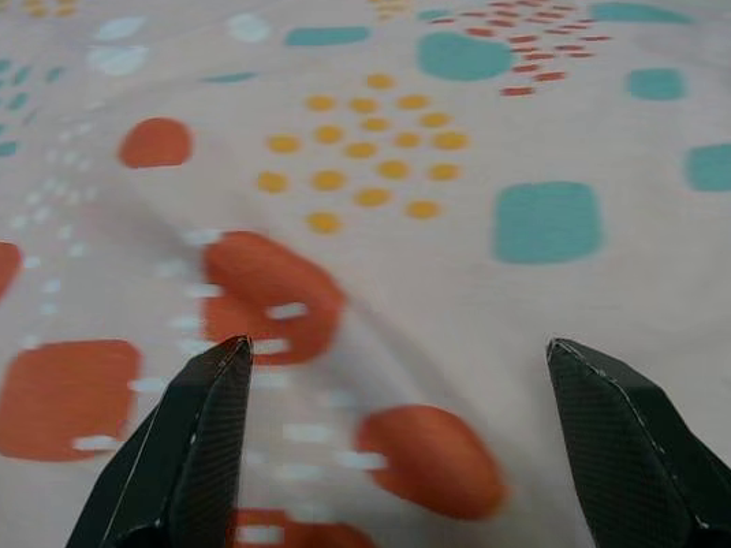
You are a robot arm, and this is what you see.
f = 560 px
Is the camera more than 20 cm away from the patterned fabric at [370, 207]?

No

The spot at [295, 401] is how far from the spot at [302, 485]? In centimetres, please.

1.6

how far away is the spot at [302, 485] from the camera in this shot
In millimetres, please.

99

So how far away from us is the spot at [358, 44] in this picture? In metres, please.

0.182

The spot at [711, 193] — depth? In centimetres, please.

13.3

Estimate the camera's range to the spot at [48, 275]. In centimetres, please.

12.6

